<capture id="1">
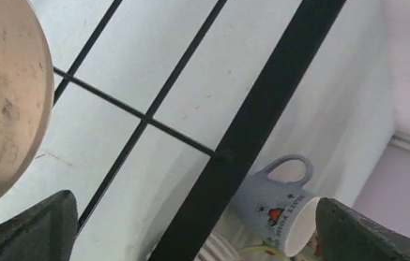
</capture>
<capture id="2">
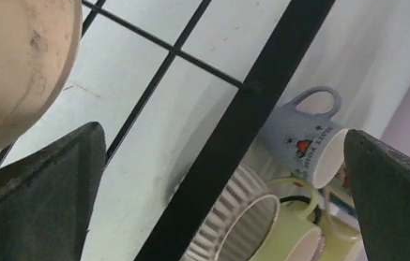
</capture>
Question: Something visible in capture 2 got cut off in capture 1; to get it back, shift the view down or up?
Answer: down

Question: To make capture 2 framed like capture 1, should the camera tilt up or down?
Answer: up

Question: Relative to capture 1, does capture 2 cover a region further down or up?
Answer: down

